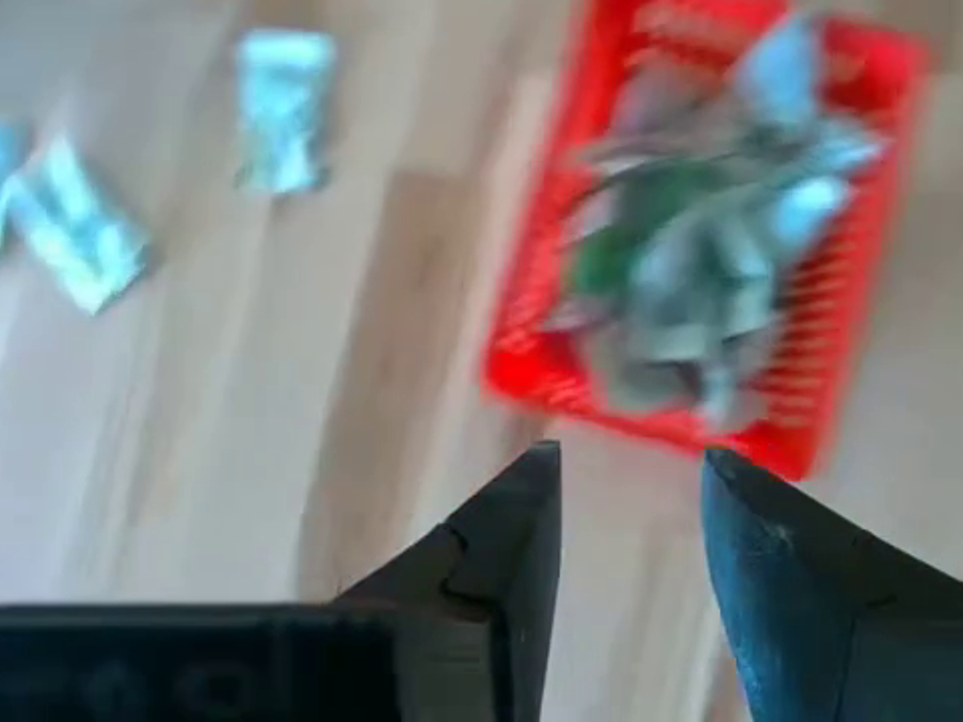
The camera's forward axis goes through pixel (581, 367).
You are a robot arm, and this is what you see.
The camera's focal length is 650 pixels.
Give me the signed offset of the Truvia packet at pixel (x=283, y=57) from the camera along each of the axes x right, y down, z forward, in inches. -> (-4.9, -5.1, 10.5)
